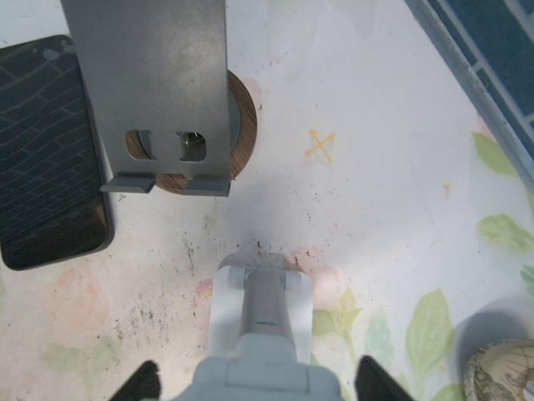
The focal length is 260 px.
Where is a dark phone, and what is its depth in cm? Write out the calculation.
Location: (42, 143)
Edge pixels: (21, 44), (60, 260)
Size in the image = sqrt((60 - 21)^2 + (260 - 44)^2) = 219 px
True size: about 14.7 cm
Depth = focal length * true size / size in the image = 260 * 14.7 / 219 = 17.5 cm
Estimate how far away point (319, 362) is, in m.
0.18
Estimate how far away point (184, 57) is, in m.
0.12
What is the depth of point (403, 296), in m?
0.18
